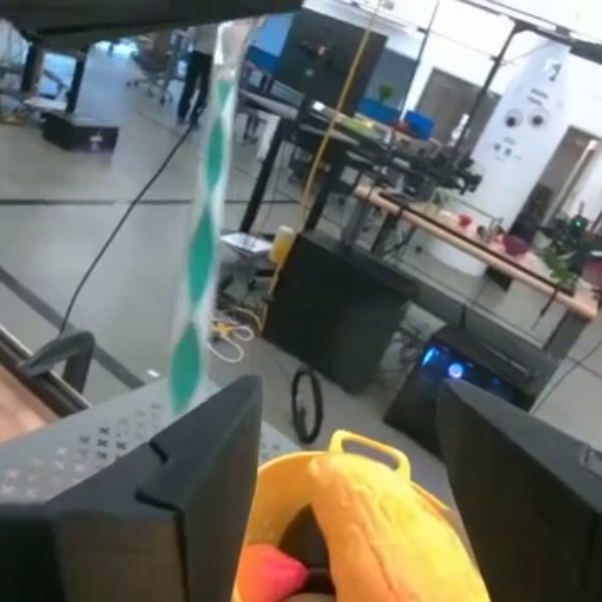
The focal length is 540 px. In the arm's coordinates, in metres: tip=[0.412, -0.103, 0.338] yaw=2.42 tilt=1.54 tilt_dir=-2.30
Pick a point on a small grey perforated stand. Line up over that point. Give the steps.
Small grey perforated stand: pixel (19, 474)
Going straight down, the gripper lands: below the image
Offset right in the image: about -0.108 m
Offset up in the image: about 0.146 m
Image right, in the arm's axes = (cos(yaw), sin(yaw)) = (cos(2.42), sin(2.42)) = (-0.751, 0.661)
Image up, in the arm's axes = (-sin(yaw), cos(yaw)) = (-0.661, -0.751)
Move = offset right * image right + offset up * image up = -0.108 * (-0.751, 0.661) + 0.146 * (-0.661, -0.751) = (-0.015, -0.181) m
Target = tip + move = (0.412, -0.103) + (-0.015, -0.181) = (0.397, -0.284) m
Distance to move = sqrt((-0.015)^2 + (-0.181)^2) = 0.182 m
Already lined up (within 0.02 m)? 0.182 >= 0.02, so no
